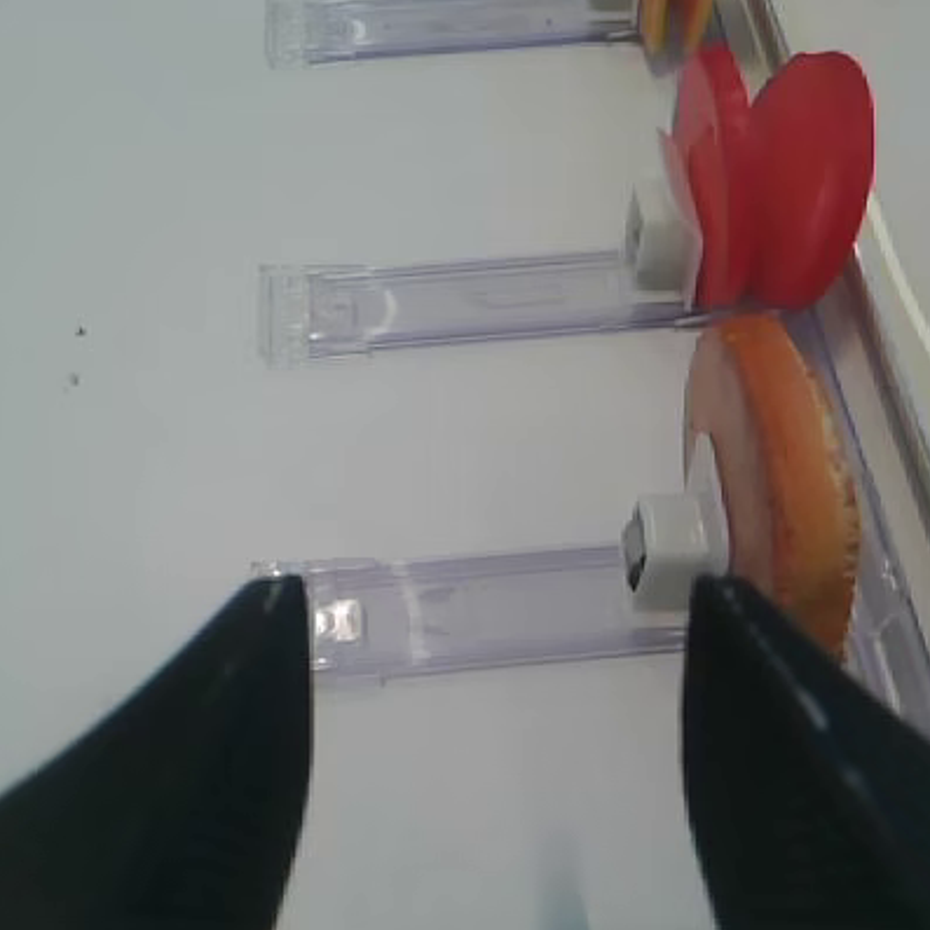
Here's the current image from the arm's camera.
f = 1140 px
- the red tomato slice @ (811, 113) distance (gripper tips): 258 mm
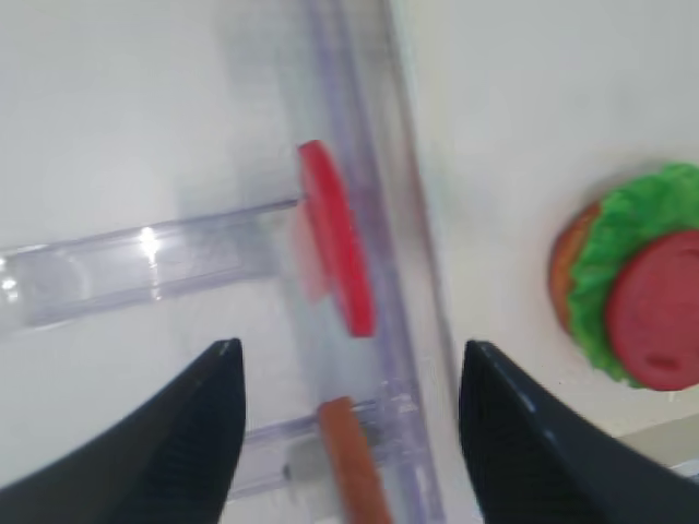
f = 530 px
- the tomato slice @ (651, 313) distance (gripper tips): 204 mm
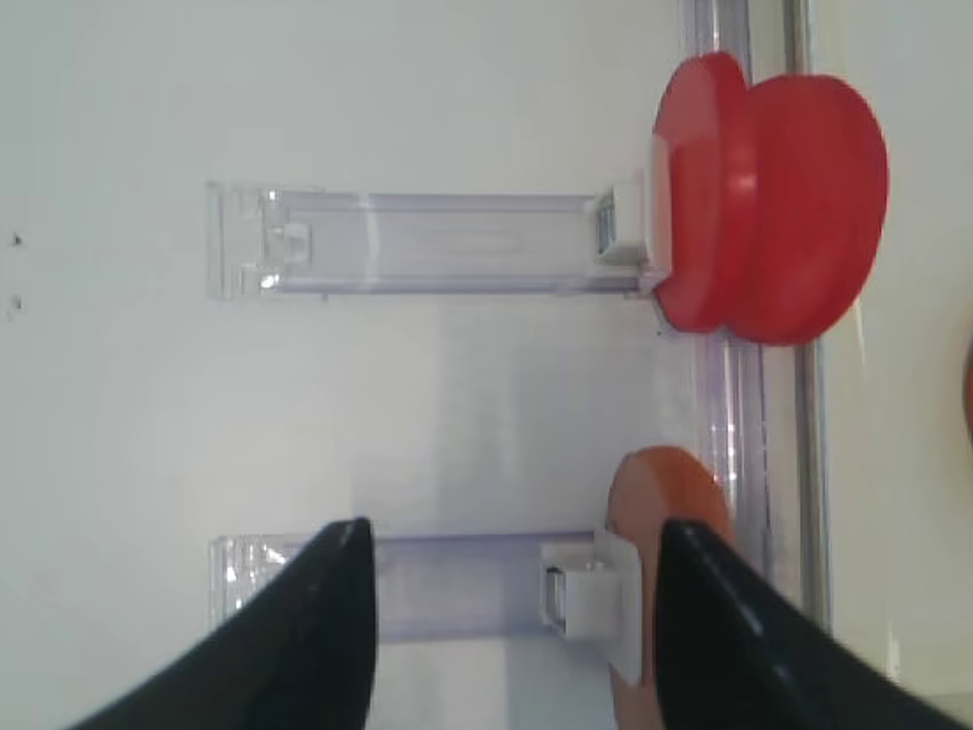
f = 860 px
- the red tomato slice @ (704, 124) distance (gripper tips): 152 mm
